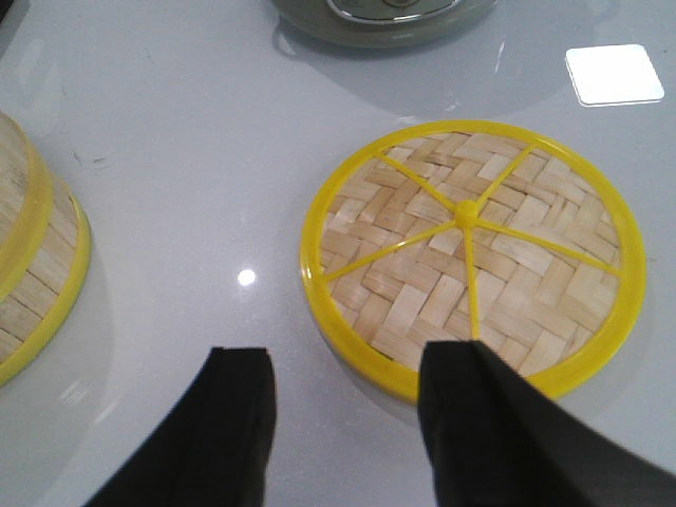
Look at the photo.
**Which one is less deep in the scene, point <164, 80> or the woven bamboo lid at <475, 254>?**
woven bamboo lid at <475, 254>

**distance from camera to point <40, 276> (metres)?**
0.338

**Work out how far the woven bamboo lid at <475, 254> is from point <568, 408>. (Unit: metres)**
0.101

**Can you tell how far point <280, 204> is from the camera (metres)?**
0.403

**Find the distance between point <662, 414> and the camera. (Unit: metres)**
0.294

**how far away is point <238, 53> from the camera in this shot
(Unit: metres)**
0.507

